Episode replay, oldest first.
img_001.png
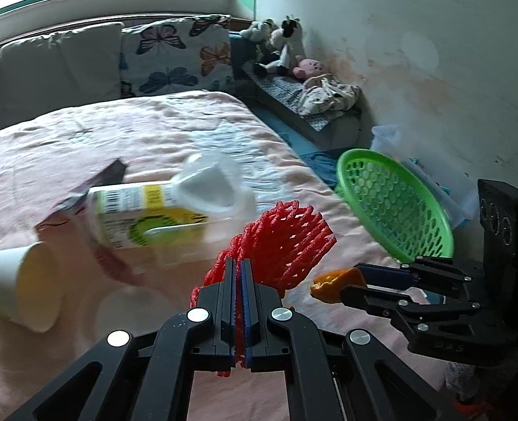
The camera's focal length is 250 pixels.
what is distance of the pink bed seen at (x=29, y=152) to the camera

approx. 0.270 metres

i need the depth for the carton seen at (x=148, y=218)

approx. 0.200 metres

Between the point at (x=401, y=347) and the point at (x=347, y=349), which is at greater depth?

the point at (x=401, y=347)

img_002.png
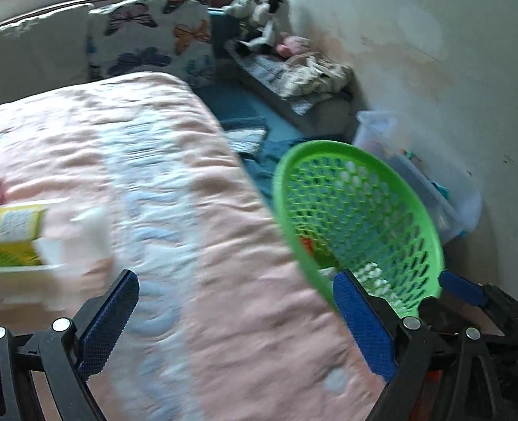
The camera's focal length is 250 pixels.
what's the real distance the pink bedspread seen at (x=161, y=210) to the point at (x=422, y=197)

approx. 0.601 metres

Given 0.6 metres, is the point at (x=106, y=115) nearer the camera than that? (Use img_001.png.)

yes

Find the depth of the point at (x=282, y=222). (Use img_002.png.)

approx. 0.239 metres

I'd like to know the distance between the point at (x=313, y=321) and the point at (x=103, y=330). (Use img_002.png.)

approx. 0.167 metres

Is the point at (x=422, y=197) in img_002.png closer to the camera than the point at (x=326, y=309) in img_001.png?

no

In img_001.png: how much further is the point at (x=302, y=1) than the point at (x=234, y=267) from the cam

approx. 0.930 metres

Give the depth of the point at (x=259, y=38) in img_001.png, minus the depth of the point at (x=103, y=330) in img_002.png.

1.101 metres

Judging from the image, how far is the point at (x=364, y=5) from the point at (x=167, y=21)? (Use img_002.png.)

approx. 0.814 metres

